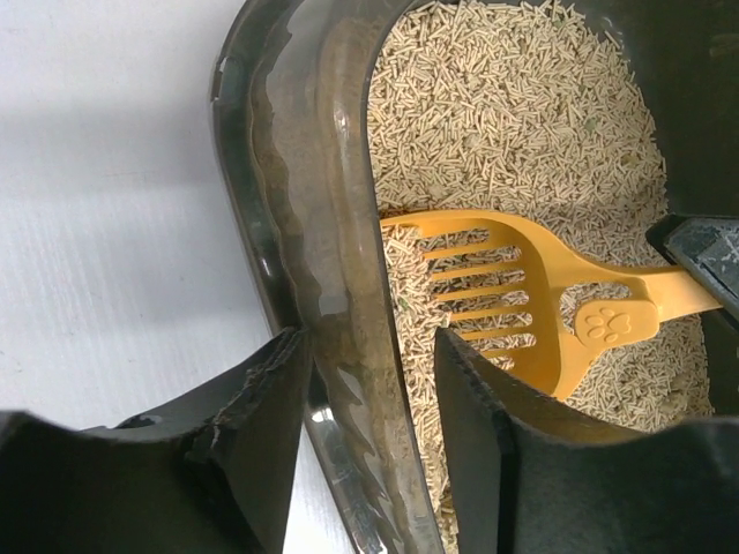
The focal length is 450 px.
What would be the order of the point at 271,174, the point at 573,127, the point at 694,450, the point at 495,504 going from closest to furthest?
the point at 694,450 → the point at 495,504 → the point at 271,174 → the point at 573,127

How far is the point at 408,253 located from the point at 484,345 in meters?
0.058

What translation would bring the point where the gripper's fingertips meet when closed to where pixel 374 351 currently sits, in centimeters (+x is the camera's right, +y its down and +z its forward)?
(0.1, 0.1, -2.6)

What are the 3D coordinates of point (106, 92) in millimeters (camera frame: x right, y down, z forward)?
(-107, -77, 182)

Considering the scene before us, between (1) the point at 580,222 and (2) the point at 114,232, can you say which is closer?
(2) the point at 114,232

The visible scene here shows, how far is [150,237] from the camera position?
0.638 feet

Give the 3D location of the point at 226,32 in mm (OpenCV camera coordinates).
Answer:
(-61, -106, 192)

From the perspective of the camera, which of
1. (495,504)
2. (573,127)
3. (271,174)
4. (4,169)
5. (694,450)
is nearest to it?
(694,450)

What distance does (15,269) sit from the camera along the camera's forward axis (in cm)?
18.1

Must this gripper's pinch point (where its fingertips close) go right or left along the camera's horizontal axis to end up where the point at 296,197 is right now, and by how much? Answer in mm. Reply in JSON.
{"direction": "left", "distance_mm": 19}

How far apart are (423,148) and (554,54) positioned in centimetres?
8.9

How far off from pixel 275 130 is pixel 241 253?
0.100 m

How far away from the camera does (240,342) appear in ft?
0.697

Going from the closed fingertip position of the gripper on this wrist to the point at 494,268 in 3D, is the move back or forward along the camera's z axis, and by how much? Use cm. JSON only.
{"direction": "forward", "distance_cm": 5.5}

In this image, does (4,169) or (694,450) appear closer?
(694,450)

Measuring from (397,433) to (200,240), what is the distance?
0.124 metres

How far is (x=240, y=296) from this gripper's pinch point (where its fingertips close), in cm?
8.5

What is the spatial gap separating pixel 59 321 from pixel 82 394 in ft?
0.110

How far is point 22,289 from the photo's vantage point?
0.600ft

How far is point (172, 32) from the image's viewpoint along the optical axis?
186 millimetres

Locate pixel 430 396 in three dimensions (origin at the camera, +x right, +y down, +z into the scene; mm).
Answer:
(29, 56, 221)

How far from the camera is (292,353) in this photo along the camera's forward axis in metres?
0.122

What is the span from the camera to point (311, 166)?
110 mm

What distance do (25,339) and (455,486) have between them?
18.2cm

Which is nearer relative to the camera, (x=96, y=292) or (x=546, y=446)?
(x=546, y=446)

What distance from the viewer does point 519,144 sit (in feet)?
0.740

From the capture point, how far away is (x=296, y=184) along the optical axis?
0.383 ft
